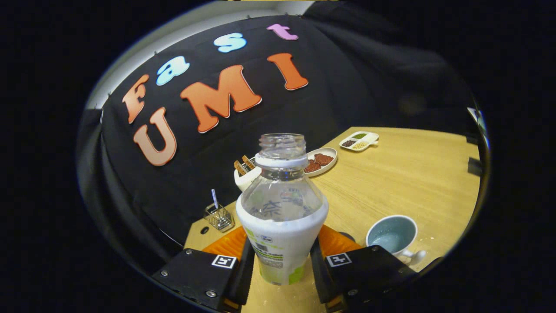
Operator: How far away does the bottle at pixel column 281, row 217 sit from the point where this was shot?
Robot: 7.4 centimetres
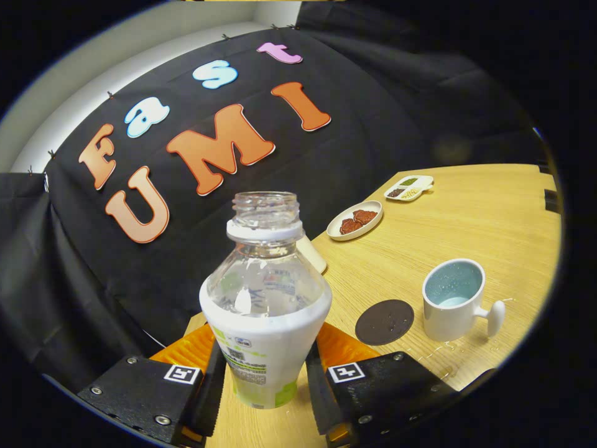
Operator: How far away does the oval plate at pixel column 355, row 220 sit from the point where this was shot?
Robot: 62.4 centimetres
